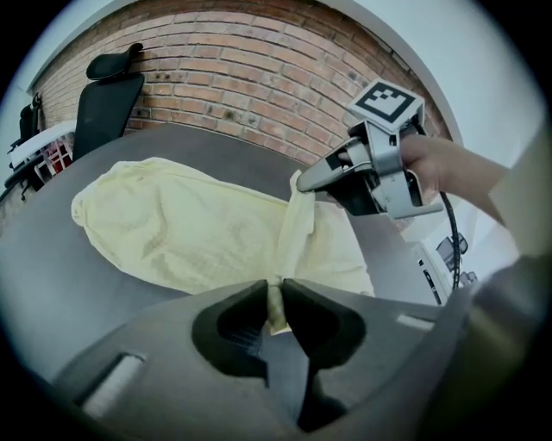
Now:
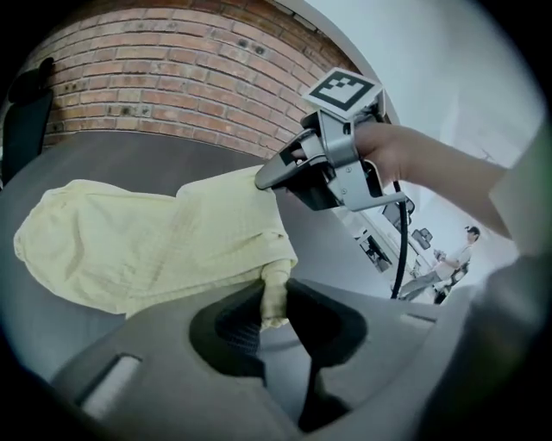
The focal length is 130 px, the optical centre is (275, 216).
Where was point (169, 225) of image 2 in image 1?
[359, 263]
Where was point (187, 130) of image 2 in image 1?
[291, 149]
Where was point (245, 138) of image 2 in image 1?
hidden
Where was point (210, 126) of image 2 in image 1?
[312, 149]
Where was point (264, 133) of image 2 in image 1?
hidden
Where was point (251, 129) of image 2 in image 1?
hidden
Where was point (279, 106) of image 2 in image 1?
hidden
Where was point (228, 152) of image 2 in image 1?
hidden
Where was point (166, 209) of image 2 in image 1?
[350, 247]
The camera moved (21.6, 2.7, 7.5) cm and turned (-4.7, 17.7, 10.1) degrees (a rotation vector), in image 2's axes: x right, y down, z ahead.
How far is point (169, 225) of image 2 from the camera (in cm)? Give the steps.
In image 1: (359, 263)
Lens distortion: too large to triangulate
Depth ≈ 14.5 cm
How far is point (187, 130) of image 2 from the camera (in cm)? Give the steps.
In image 1: (291, 149)
Lens distortion: too large to triangulate
Depth ≈ 41.7 cm
